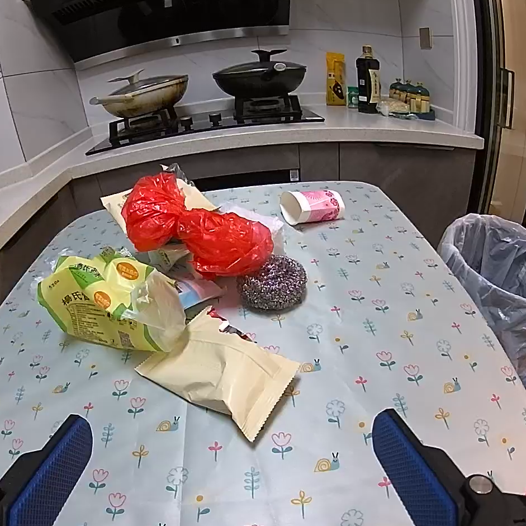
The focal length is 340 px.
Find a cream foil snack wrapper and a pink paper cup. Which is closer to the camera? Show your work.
Cream foil snack wrapper: at (217, 370), depth ≈ 28.0 cm
Pink paper cup: at (310, 206), depth ≈ 47.8 cm
Comparison: 28.0 < 47.8
Closer: cream foil snack wrapper
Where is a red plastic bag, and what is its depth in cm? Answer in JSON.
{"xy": [155, 203], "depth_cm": 33.4}
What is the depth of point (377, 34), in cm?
101.4
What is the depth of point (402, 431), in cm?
9.4
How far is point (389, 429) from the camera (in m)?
0.10
